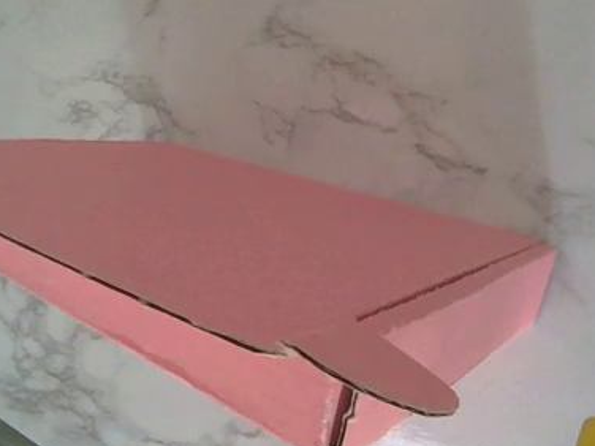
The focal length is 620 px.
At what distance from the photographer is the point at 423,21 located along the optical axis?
244mm

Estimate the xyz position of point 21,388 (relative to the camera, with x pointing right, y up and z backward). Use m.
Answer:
(-0.182, -0.109, -0.402)

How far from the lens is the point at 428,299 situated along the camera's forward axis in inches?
5.31

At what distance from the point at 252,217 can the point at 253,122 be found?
120 millimetres

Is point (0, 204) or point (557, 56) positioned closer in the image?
point (0, 204)

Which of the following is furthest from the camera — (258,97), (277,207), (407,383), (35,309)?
(35,309)

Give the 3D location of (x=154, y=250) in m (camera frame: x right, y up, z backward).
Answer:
(-0.031, -0.006, -0.135)

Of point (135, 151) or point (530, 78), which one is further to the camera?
point (135, 151)

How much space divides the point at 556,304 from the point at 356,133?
10.1 centimetres

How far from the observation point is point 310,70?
273mm

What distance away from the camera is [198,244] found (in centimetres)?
14.6

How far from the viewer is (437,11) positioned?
240 millimetres

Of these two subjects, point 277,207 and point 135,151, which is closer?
point 277,207

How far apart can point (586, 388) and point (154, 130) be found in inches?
9.21

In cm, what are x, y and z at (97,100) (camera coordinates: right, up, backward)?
(-11.8, 7.2, -35.8)

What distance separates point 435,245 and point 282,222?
4.5 cm

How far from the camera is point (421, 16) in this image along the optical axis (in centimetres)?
24.4

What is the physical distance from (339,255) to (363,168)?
10.9 centimetres

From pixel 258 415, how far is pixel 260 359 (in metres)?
0.013

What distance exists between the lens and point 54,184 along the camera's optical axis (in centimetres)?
18.2

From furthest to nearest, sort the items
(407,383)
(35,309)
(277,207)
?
(35,309)
(277,207)
(407,383)

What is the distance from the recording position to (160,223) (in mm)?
159

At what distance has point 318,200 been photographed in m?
0.225
